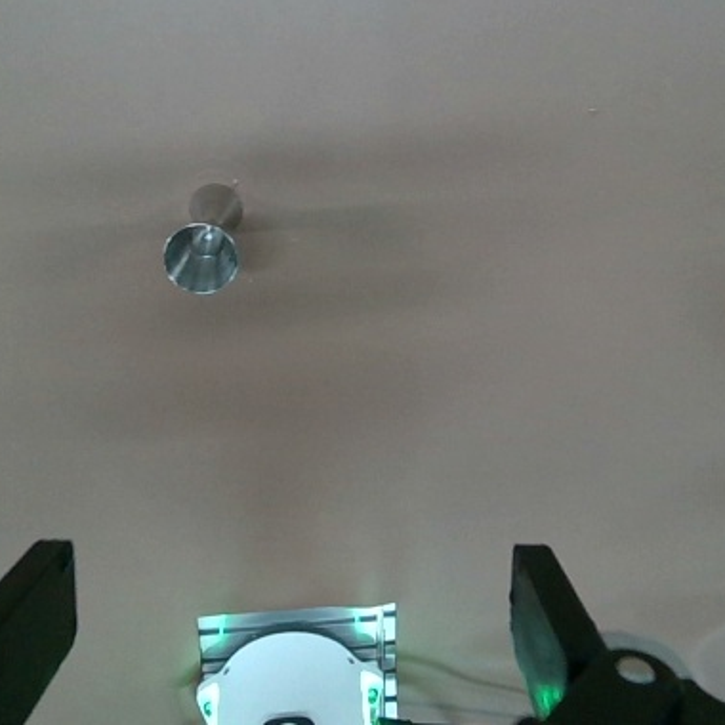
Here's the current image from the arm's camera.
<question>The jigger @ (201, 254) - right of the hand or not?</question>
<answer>No.</answer>
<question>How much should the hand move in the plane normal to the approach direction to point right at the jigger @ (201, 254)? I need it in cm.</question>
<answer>8.3 centimeters to the left / 4.8 centimeters up.</answer>
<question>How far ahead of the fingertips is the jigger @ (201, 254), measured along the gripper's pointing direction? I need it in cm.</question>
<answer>32.0 centimeters.</answer>
